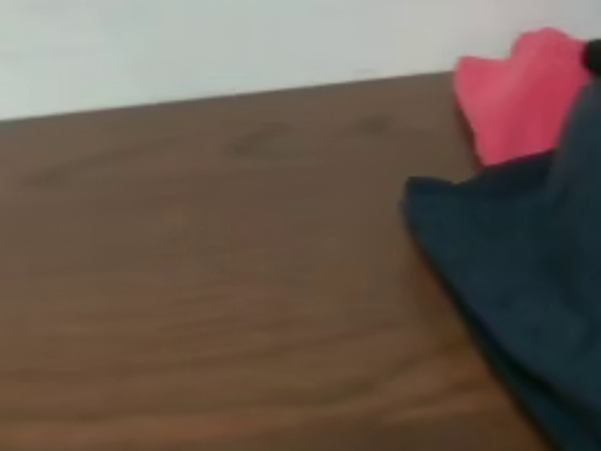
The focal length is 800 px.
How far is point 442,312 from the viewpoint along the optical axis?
372 mm

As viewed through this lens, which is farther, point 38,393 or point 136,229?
point 136,229

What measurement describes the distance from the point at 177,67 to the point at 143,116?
0.151ft

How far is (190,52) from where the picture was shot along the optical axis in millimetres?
586

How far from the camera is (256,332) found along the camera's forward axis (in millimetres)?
371

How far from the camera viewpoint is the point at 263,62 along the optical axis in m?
0.595

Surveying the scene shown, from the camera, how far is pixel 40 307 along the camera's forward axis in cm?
39.8

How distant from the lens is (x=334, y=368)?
1.140 ft

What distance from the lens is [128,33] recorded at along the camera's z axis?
1.888 feet

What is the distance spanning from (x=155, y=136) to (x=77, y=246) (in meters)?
0.132

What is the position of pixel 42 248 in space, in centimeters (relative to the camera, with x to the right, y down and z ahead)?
(-14.3, 1.3, 44.4)

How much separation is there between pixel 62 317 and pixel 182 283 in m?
0.061

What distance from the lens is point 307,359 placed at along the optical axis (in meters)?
0.353

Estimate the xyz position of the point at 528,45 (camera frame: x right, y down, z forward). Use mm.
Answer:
(150, -119, 519)

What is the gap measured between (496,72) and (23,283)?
12.57 inches

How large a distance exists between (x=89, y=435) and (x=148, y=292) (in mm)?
92

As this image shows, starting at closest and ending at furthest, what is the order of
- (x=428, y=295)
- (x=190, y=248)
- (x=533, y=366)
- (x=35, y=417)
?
1. (x=533, y=366)
2. (x=35, y=417)
3. (x=428, y=295)
4. (x=190, y=248)

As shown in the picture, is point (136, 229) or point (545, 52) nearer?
point (136, 229)

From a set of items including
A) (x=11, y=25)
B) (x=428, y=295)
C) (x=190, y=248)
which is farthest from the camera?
(x=11, y=25)

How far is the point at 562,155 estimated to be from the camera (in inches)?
15.23

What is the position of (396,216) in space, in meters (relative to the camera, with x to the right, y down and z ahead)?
(0.053, -0.005, 0.443)

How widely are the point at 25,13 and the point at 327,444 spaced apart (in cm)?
40.2

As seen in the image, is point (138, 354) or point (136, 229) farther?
point (136, 229)
